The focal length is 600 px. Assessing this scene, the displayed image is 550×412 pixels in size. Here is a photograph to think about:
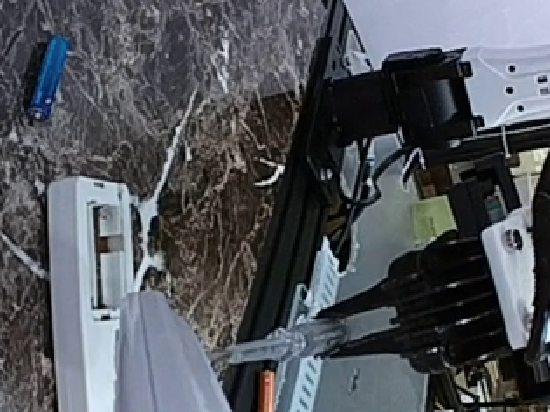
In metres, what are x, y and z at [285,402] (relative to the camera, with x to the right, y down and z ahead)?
(0.009, 0.141, 0.417)

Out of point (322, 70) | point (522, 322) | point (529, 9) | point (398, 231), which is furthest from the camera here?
point (398, 231)

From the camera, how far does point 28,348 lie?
22.4cm

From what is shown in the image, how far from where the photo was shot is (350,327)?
260mm

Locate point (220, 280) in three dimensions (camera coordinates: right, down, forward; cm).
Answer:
(-3.3, 4.6, 36.8)

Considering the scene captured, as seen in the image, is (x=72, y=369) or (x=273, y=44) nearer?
(x=72, y=369)

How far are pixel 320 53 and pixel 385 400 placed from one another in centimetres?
38.0

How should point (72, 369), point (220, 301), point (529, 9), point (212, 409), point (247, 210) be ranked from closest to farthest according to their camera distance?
point (212, 409) → point (72, 369) → point (220, 301) → point (247, 210) → point (529, 9)

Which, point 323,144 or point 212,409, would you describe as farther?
point 323,144

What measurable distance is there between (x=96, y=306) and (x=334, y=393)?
315 mm

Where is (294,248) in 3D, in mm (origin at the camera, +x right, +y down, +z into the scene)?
(15, 34, 474)

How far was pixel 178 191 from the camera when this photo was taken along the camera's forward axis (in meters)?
0.340

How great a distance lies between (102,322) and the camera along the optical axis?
0.238m

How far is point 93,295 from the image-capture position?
24.4 cm

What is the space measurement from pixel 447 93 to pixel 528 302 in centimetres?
35.8

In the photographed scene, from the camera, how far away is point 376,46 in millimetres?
762

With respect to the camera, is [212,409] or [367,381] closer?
[212,409]

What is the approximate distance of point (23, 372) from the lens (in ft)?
0.722

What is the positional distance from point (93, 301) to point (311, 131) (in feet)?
1.062

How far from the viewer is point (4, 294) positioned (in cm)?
21.8

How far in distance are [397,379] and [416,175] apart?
1.097ft

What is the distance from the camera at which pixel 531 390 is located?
22.4cm

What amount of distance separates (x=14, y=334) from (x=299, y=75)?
383 millimetres
